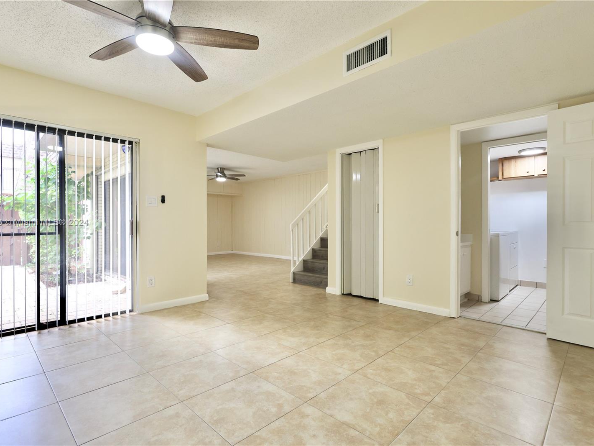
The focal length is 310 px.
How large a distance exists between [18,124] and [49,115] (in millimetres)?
280

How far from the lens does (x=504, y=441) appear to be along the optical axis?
158 centimetres

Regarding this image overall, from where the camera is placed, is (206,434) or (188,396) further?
(188,396)

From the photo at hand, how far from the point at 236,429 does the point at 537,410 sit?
1.71 metres

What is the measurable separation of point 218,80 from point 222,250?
27.8 ft

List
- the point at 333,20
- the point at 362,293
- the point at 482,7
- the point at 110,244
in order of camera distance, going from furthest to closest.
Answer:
1. the point at 362,293
2. the point at 110,244
3. the point at 333,20
4. the point at 482,7

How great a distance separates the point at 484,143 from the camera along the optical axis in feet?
14.8

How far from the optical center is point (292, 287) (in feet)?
17.7

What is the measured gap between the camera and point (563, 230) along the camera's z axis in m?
2.92

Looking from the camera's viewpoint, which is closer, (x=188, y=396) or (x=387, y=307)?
(x=188, y=396)

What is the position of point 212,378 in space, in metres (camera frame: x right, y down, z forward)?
(-0.60, 1.09, 2.18)

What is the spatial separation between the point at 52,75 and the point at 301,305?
3.75 meters

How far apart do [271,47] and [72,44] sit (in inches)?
64.0

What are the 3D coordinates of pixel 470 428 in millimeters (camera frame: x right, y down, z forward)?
(908, 1082, 1677)

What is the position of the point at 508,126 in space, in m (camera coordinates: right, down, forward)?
(2.44, -1.11, 3.70)

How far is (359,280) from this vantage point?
4706 mm

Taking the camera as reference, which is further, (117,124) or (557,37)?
(117,124)

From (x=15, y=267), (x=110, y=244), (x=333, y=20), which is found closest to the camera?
(x=333, y=20)

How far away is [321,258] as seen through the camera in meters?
5.99

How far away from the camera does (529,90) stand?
2712 mm

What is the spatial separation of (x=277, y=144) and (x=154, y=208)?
1879mm

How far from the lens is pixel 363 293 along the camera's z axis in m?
4.64

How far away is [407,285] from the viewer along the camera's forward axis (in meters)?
4.06
